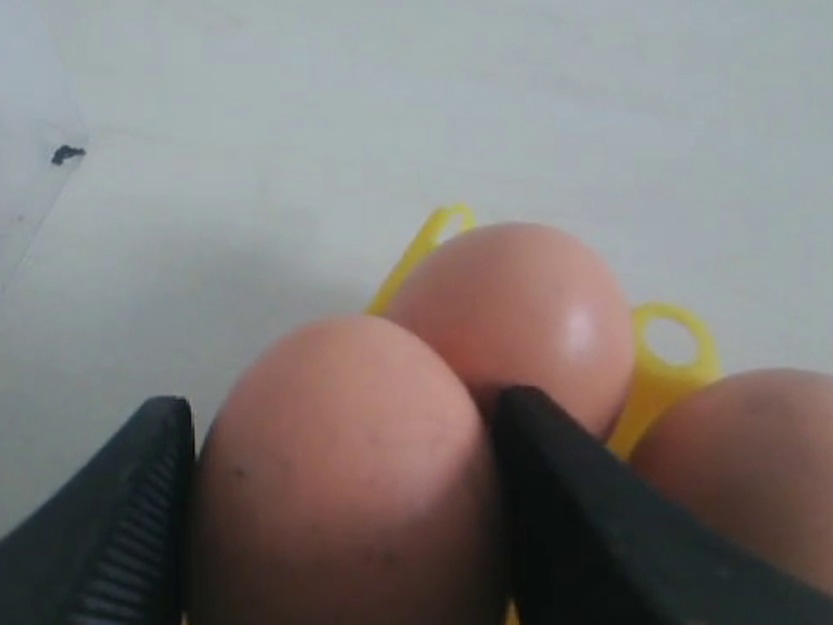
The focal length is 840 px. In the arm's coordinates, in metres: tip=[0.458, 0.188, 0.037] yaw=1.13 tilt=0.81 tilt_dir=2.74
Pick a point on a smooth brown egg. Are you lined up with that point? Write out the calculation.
Smooth brown egg: at (343, 443)
Going straight down, the gripper lands at: (342, 456)
Offset right in the picture ≈ -0.001 m
Offset up in the picture ≈ -0.004 m
Picture right, in the arm's axes = (cos(yaw), sin(yaw)) = (cos(1.13), sin(1.13)) = (0.427, 0.904)
Picture up, in the arm's axes = (-sin(yaw), cos(yaw)) = (-0.904, 0.427)
Move = offset right × picture right + offset up × picture up = -0.001 × (0.427, 0.904) + (-0.004) × (-0.904, 0.427) = (0.003, -0.003) m
Goal = tip + move = (0.458, 0.188) + (0.003, -0.003) = (0.461, 0.185) m
Length of the move = √(0.003² + (-0.003)²) = 0.004 m
Lined up (within 0.02 m)? 0.004 < 0.02, so yes
